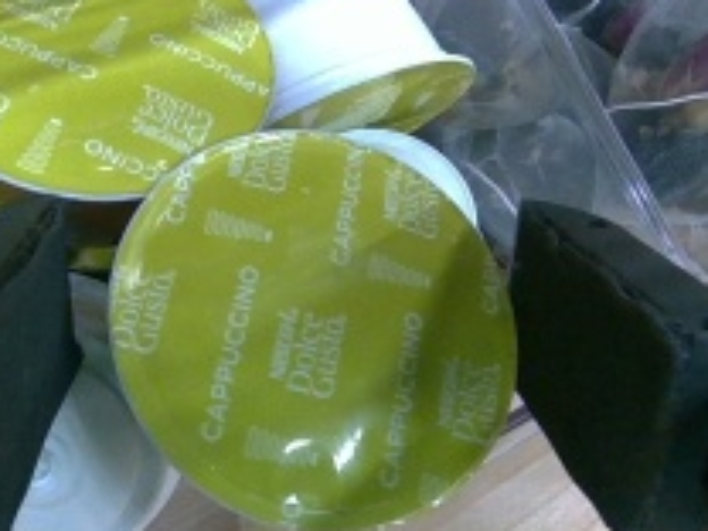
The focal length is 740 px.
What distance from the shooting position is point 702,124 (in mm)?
150

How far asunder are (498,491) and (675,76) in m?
0.098

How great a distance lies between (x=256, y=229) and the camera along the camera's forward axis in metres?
0.083

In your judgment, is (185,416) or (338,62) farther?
(338,62)

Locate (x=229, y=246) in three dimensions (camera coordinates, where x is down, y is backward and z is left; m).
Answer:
(-0.002, -0.081, 0.014)

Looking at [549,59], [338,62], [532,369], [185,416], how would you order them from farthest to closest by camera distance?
[549,59]
[338,62]
[532,369]
[185,416]

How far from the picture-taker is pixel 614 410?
0.275ft

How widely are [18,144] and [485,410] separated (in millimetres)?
66

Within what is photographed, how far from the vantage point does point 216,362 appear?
3.03 inches

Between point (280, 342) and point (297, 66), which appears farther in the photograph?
point (297, 66)

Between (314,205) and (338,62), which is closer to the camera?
(314,205)

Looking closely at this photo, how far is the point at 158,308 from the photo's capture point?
0.077m

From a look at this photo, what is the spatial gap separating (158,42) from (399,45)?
0.128 feet

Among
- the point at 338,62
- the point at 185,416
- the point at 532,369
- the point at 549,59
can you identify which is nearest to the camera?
the point at 185,416

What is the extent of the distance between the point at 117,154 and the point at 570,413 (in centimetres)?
6.5

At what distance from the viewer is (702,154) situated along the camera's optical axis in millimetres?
152

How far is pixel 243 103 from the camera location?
10.5 cm

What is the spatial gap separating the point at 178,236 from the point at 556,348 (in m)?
0.047

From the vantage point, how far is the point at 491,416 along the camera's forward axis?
3.34 inches

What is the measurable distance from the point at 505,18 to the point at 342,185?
0.284ft

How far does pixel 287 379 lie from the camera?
0.258 feet

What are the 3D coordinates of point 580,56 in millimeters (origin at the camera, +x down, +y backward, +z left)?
(-46, -170, -48)

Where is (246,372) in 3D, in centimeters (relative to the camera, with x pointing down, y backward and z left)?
(1.1, -7.7, 1.2)
